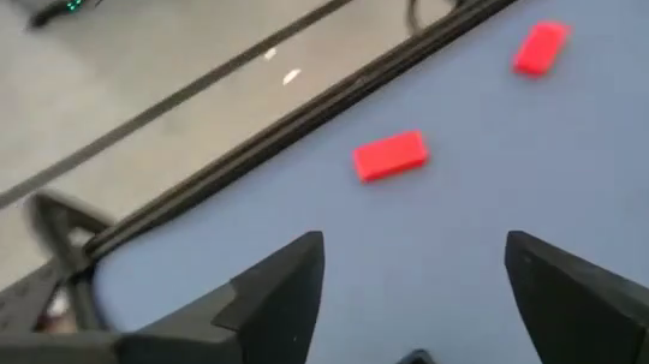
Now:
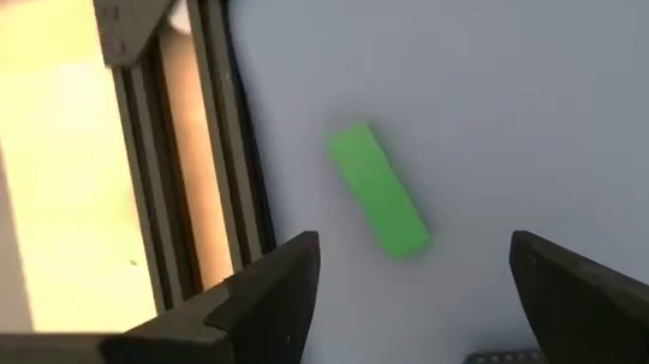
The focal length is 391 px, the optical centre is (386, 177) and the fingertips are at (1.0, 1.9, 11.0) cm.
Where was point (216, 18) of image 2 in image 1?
[84, 294]
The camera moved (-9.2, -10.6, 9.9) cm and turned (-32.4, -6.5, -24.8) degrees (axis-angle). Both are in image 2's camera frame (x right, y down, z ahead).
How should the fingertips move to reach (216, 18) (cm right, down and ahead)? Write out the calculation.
In image 1: (84, 294)
Lens distortion: small
Corrected for the turn = (84, 294) rotated by (32.4, 6.5, 24.8) degrees = (155, -58)
Parallax in y = -58 − 18 = -76 px
Pixels from centre = -58 − 177 = -235 px
Depth = (focal length × move down − pixels from centre × move ahead) / parallax = (391 × (-10.6) − (-235) × 9.9) / (-76) = (-4144.6 − (-2326.5)) / (-76) = -1818.1 / (-76) = 23.9 cm
Right of the camera ≈ -10.5 cm
Down from the camera ≈ -9.8 cm
From the fingertips = (right, down, depth) − fingertips = (-10.5, -9.8, 23.9) − (1.0, 1.9, 11.0) = (-11.5, -11.7, 12.9) cm
Between the fingers? no
